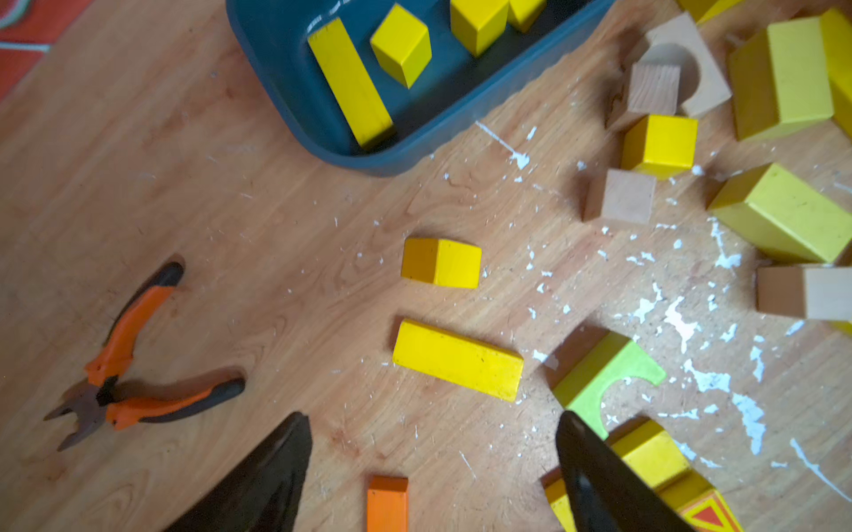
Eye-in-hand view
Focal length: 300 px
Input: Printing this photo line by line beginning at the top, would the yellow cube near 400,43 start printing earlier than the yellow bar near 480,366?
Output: yes
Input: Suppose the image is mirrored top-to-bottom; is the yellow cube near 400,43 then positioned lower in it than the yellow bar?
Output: yes
